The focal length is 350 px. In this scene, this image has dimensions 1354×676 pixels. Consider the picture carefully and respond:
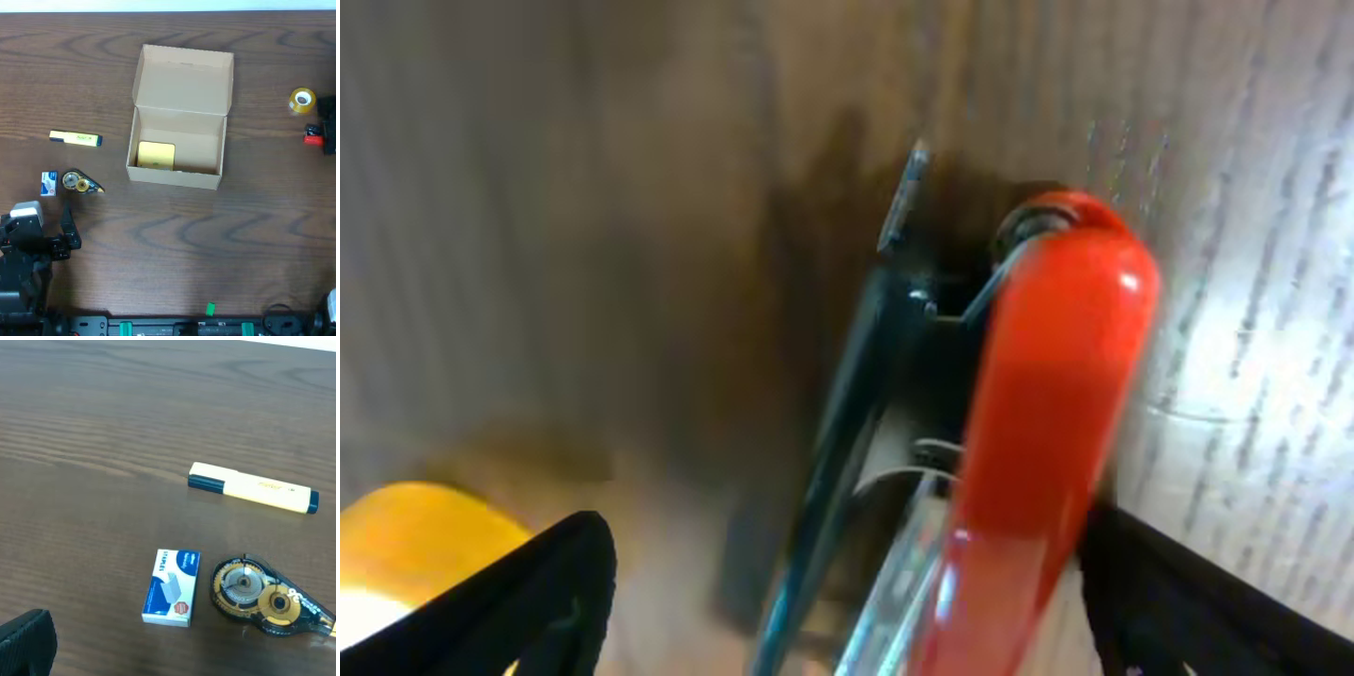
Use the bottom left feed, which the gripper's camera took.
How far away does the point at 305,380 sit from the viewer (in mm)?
454

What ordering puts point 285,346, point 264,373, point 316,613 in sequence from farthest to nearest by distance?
point 285,346
point 264,373
point 316,613

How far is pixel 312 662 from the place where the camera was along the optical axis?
0.207 meters

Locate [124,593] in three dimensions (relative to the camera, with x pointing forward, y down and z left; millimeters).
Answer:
(247, 60, 29)

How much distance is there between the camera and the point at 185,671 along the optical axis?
20.9cm

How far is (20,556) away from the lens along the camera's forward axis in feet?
0.893

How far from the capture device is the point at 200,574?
0.256 m

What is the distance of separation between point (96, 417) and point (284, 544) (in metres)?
0.251

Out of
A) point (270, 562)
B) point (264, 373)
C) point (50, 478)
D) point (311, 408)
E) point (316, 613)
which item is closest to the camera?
point (316, 613)

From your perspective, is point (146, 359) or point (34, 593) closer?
point (34, 593)

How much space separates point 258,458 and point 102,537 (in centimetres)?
17.2

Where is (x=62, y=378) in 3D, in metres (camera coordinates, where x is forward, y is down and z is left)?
(0.457, -0.165, 0.133)

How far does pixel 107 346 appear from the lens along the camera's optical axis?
0.524m

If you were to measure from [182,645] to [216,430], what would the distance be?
0.240 meters

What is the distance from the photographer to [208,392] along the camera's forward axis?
432 mm

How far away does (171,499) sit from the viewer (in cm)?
30.7

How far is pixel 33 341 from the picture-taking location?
21.07 inches

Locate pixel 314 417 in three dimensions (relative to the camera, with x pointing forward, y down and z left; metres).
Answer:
(0.391, -0.107, -0.174)

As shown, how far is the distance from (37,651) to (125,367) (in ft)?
1.475

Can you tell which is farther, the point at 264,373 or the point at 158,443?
the point at 264,373

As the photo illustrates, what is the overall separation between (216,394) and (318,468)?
0.166m

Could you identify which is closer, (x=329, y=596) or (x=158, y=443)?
(x=329, y=596)
